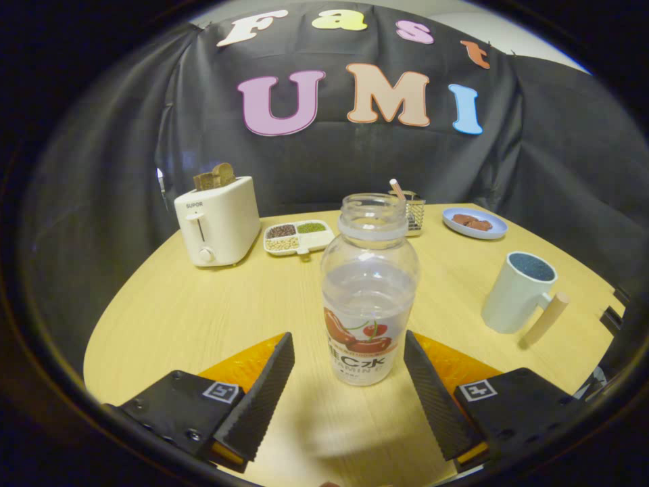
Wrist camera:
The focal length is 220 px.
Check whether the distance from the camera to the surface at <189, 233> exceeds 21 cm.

yep

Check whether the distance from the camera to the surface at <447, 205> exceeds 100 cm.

nope

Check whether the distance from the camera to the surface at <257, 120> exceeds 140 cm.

nope

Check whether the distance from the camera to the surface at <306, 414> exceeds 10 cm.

yep

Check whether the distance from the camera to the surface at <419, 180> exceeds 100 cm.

nope

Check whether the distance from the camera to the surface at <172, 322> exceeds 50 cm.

nope

